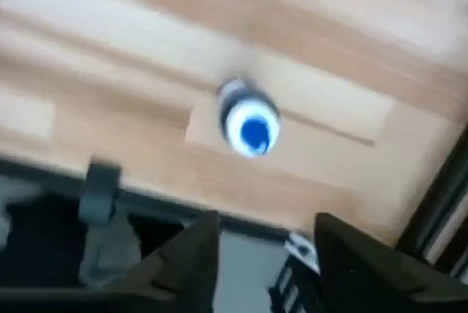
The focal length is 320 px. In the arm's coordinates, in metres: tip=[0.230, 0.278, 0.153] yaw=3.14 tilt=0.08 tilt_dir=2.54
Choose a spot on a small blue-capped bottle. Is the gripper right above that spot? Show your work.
Small blue-capped bottle: pixel (249, 127)
Where the gripper would land: (249, 151)
Gap right in the picture ≈ 0.000 m
Gap up in the picture ≈ 0.013 m
Picture right, in the arm's axes = (cos(yaw), sin(yaw)) = (cos(3.14), sin(3.14)) = (-1.000, 0.002)
Picture up, in the arm's axes = (-sin(yaw), cos(yaw)) = (-0.002, -1.000)
Move = gap right · picture right + gap up · picture up = 0.000 · (-1.000, 0.002) + 0.013 · (-0.002, -1.000) = (0.000, -0.013) m
Goal = tip + move = (0.230, 0.278) + (0.000, -0.013) = (0.230, 0.265) m
Distance to move = √(0.000² + (-0.013)²) = 0.013 m
Lined up (within 0.02 m)? 0.013 < 0.02, so yes
